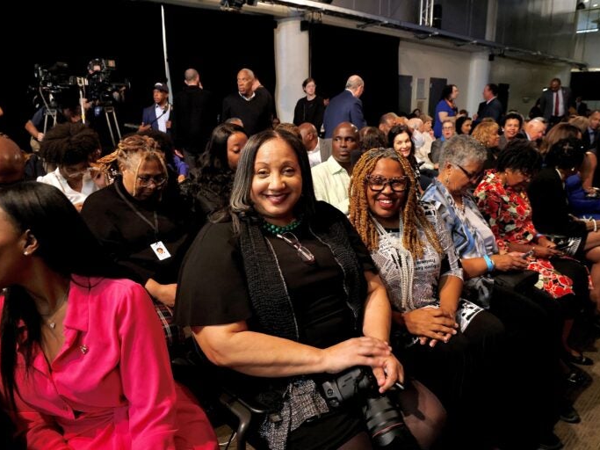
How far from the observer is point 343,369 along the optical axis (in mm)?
1366

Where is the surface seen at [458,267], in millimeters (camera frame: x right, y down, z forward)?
(752, 203, 2101)

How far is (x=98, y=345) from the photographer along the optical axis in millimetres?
1133

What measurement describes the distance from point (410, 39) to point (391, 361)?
1078cm

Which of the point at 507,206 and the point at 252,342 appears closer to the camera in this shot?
the point at 252,342

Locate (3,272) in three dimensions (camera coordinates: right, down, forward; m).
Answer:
(-0.74, 0.12, 1.07)

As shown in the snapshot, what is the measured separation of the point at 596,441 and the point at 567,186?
2.00 metres

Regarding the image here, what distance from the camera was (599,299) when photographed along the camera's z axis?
317cm

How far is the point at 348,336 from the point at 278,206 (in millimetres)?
526

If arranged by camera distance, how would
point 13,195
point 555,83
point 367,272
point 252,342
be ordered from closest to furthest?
point 13,195 → point 252,342 → point 367,272 → point 555,83

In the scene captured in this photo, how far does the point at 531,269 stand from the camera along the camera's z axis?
2.61m

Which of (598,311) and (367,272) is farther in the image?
(598,311)

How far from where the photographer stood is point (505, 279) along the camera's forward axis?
2.38m

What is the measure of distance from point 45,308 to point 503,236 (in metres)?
2.60

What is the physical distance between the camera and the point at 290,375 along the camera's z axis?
4.50 ft

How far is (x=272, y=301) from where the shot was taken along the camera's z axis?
1.41m

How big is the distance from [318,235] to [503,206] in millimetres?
1687

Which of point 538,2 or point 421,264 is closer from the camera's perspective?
point 421,264

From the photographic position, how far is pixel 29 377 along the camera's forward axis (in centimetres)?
117

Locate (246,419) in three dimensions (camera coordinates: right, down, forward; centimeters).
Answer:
(-16, 58, 129)

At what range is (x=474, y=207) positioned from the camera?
8.43 feet

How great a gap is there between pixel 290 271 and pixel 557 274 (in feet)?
6.26

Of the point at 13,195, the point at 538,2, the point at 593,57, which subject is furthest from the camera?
the point at 593,57
